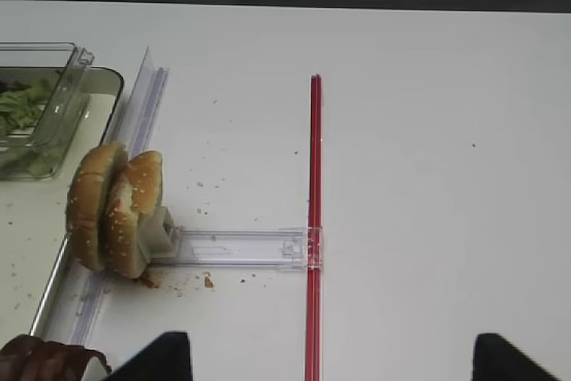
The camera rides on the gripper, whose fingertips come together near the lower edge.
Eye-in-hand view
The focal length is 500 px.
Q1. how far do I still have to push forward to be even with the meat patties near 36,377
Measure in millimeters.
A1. 126 mm.

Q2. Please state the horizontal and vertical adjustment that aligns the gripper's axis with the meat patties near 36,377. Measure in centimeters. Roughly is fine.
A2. Left 16 cm, then down 10 cm.

